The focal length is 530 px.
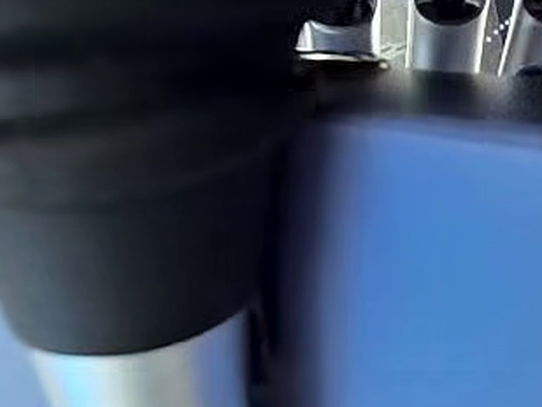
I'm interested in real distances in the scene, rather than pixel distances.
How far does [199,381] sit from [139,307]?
0.015 metres

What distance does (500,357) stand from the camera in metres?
0.061

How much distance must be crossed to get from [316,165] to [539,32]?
0.091 meters

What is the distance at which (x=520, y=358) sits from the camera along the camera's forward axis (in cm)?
6.0

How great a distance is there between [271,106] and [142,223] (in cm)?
2.0

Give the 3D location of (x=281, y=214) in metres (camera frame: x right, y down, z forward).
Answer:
(0.002, 0.002, 0.073)

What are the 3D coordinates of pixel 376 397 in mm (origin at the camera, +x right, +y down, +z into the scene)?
(15, 28, 74)

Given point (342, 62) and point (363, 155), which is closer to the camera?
point (363, 155)

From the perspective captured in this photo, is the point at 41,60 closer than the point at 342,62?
Yes

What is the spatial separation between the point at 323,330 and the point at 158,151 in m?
0.036

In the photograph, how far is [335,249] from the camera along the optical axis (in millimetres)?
71

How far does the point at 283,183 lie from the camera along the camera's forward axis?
7.1 cm

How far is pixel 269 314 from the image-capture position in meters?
0.078

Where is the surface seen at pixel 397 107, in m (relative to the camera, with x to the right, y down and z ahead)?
(0.016, -0.012, 0.066)

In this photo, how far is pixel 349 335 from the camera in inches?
2.88

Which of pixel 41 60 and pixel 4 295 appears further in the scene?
pixel 4 295

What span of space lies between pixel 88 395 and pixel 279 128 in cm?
4.8

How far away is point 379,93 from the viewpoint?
0.235ft

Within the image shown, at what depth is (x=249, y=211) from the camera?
66mm

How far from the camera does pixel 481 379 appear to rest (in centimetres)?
6.3
